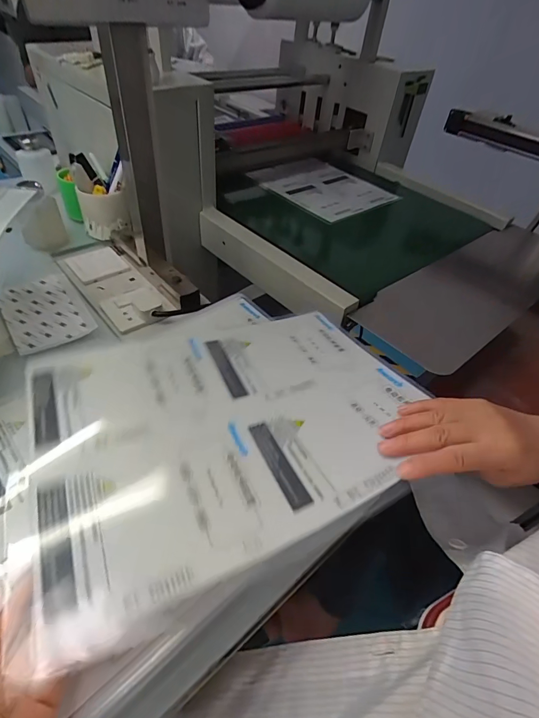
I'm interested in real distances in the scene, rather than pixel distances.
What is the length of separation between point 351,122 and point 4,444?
120.1 centimetres

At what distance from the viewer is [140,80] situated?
0.50 m

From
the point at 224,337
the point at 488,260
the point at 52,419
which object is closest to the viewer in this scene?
the point at 52,419

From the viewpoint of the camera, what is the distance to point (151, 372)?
1.316 feet

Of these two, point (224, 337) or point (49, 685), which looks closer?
point (49, 685)

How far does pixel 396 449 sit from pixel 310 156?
104.6 cm

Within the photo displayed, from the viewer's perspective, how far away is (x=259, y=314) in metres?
0.52

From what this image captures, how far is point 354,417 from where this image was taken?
0.38 m

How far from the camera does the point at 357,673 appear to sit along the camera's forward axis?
0.33m

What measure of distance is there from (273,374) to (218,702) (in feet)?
1.03

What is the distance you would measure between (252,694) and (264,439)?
0.764ft

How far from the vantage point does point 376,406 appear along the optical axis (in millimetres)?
382

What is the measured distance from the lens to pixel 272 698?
0.34 metres

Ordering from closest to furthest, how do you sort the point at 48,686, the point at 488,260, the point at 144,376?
the point at 48,686, the point at 144,376, the point at 488,260

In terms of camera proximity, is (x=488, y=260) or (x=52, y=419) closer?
(x=52, y=419)

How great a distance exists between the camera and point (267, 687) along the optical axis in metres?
0.34

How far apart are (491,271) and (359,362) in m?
0.67

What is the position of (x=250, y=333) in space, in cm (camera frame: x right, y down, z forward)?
(-2.5, -3.4, 48.8)

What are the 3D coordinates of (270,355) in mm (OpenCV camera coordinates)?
(1, -4, 451)

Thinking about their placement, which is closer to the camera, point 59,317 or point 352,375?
point 352,375

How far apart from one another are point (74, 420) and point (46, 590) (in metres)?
0.14

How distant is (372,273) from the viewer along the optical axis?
1088 mm

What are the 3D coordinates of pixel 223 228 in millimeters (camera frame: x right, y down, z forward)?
(-93, -267, 762)
